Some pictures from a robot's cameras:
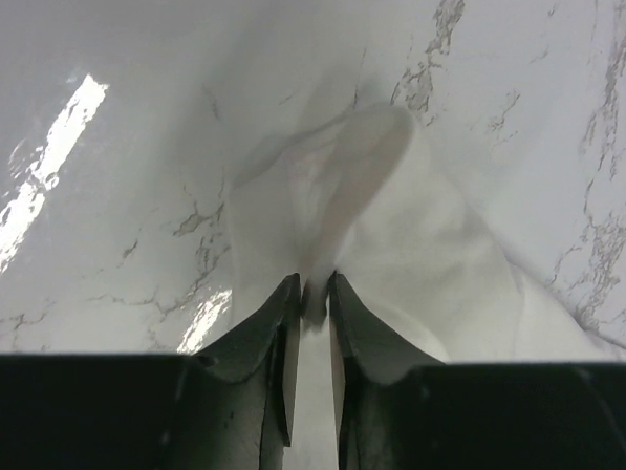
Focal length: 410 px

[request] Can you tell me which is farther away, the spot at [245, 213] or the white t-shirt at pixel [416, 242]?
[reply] the white t-shirt at pixel [416, 242]
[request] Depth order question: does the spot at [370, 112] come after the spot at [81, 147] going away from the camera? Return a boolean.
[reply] true
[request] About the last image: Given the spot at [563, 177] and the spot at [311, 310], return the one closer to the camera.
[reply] the spot at [311, 310]
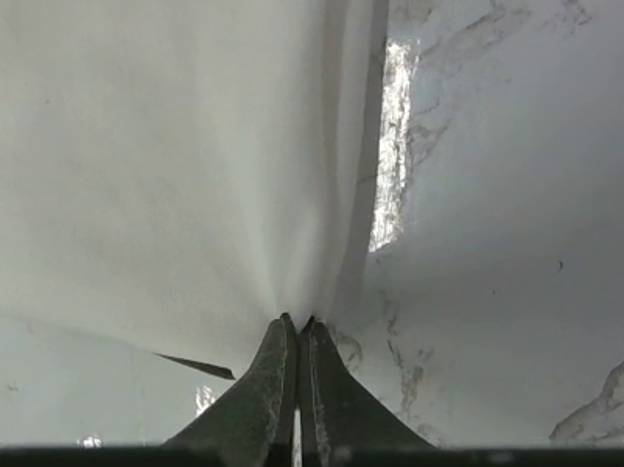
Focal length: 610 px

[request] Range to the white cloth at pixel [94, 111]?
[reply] about 164 mm
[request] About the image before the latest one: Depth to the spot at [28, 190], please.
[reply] about 123 mm
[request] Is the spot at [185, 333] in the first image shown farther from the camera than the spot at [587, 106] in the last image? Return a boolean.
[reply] true
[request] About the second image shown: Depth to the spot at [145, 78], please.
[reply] about 153 mm
